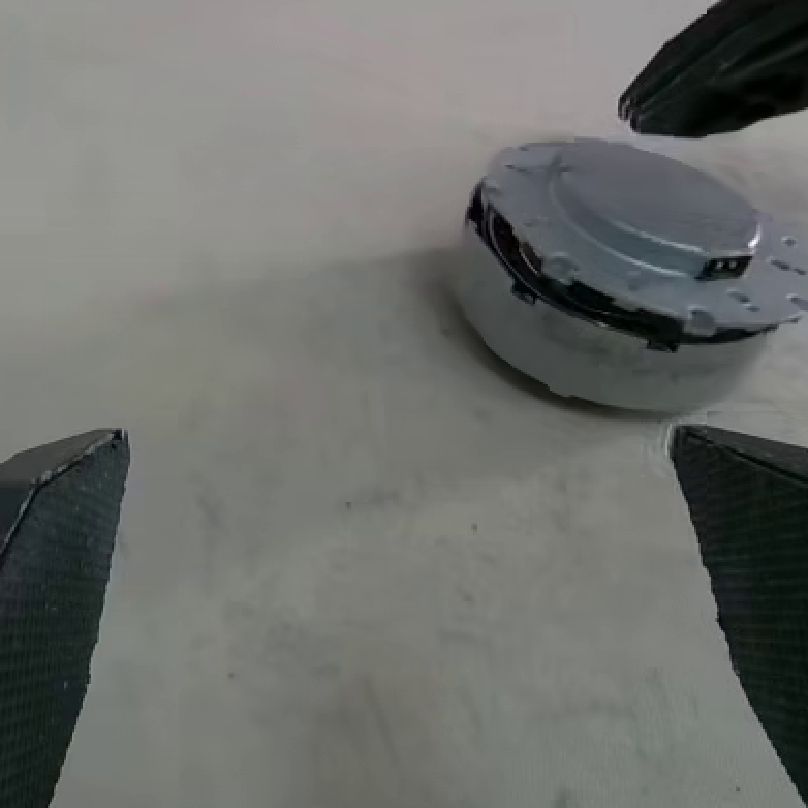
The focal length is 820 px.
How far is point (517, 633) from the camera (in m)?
0.18
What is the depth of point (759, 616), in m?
0.08
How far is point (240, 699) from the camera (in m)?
0.16
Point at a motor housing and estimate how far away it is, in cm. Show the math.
Location: (558, 342)
Edge pixels: (463, 222), (772, 333)
Apparent span = sqrt((772 - 463)**2 + (333 - 222)**2) = 328 px
Actual span ~ 8.6 cm
Distance from the camera = focal length * actual span / apparent span = 820 * 8.6 / 328 = 21.5 cm
